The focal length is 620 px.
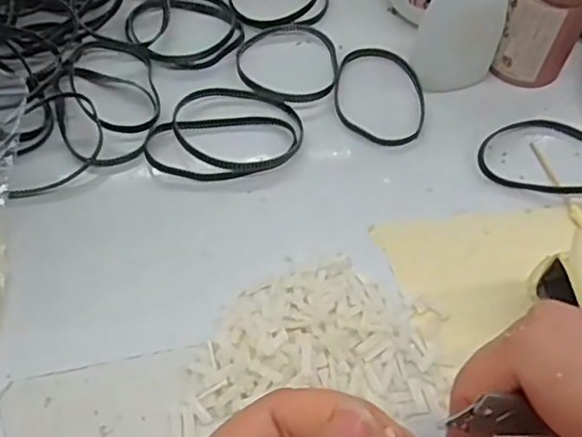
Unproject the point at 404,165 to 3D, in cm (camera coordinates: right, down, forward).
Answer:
(5.6, -2.7, 31.1)

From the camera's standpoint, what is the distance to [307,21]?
1.182 ft

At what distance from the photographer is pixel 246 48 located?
0.346 metres

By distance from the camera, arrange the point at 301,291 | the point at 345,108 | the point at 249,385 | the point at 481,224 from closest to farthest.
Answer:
the point at 249,385, the point at 301,291, the point at 481,224, the point at 345,108

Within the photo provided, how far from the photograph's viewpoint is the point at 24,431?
0.750 feet

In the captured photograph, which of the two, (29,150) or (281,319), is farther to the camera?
(29,150)

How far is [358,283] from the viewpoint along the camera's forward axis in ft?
0.877

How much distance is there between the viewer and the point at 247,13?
36.2cm

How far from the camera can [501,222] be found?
0.293m

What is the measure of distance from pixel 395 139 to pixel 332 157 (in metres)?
0.035

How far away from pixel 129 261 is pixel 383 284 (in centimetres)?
11.1

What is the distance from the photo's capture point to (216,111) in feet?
1.032

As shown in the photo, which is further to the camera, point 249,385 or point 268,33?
point 268,33

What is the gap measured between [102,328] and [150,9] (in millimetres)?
197

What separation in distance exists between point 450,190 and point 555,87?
10.3cm

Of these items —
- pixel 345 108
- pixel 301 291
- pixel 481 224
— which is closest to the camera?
pixel 301 291

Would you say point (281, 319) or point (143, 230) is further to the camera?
point (143, 230)

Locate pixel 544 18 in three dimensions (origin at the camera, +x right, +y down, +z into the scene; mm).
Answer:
(126, -100, 311)

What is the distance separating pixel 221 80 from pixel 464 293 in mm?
164

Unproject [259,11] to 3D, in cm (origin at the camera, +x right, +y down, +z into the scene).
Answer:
(-1.8, -12.0, 36.3)

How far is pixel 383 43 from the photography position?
35.5 centimetres

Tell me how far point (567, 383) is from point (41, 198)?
230 mm

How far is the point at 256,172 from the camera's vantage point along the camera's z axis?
0.304m
